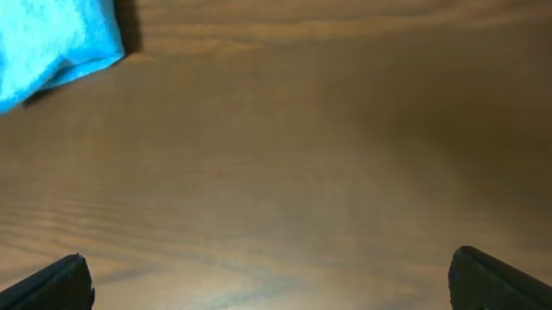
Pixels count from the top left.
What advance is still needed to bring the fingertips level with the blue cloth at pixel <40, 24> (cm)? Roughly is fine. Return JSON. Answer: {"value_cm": 27}
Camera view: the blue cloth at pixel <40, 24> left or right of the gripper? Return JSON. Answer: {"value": "left"}
